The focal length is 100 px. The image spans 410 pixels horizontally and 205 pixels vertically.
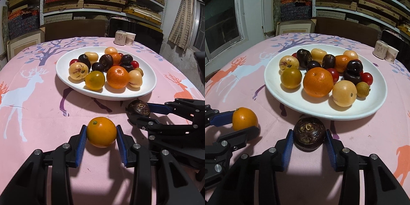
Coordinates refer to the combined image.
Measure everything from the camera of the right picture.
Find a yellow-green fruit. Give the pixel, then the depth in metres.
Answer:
[291, 77], 0.150 metres

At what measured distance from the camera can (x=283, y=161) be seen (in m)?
0.067

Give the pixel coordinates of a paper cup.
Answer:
(391,54)

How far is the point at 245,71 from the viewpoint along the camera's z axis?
23.7 cm

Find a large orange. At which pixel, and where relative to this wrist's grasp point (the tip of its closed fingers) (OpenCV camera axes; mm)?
(318, 81), offset (11, -72, 6)

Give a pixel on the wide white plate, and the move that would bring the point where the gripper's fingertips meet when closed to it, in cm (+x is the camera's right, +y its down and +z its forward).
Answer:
[377, 88], offset (13.8, -7.4, 3.4)

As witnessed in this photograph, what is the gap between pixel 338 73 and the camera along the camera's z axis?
169 mm

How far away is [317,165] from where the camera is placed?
0.329ft

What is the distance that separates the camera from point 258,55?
301mm

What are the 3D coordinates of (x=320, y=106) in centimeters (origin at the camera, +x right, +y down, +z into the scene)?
(2.1, 0.7, 14.8)

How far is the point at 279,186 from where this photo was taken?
0.266 feet

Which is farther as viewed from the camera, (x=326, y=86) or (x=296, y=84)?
(x=296, y=84)

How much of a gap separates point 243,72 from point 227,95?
0.090m

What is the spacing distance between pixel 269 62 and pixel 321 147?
19.2 cm

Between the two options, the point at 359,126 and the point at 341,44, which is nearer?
the point at 359,126

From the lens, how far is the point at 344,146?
0.115 metres

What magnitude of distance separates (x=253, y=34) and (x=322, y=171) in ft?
5.289

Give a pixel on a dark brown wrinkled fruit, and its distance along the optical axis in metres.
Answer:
(309, 135), 0.105 metres

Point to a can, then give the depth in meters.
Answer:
(379, 50), 0.311 meters

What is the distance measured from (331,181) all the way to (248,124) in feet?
0.400

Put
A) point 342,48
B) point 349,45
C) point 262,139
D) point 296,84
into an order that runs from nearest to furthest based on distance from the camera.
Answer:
1. point 262,139
2. point 296,84
3. point 342,48
4. point 349,45

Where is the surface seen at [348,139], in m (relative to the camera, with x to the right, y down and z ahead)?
(0.058, 0.052, 0.121)

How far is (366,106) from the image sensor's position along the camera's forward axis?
135mm
